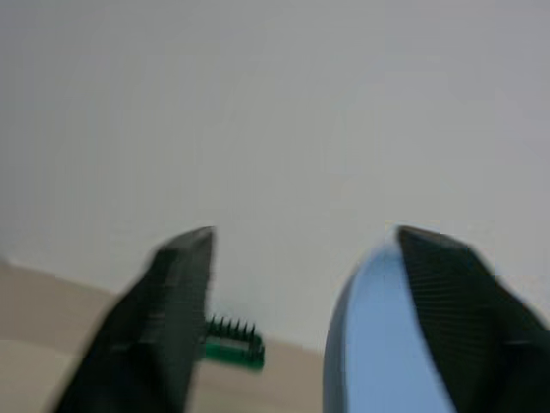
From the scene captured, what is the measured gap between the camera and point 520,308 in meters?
0.064

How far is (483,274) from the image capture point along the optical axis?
0.068 meters

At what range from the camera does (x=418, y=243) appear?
92 mm

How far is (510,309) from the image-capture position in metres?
0.064

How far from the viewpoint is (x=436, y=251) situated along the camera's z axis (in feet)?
0.267

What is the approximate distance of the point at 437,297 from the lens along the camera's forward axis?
3.12 inches

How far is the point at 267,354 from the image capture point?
2.142 feet

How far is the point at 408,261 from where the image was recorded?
9.8cm

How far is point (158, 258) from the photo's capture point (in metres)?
0.072
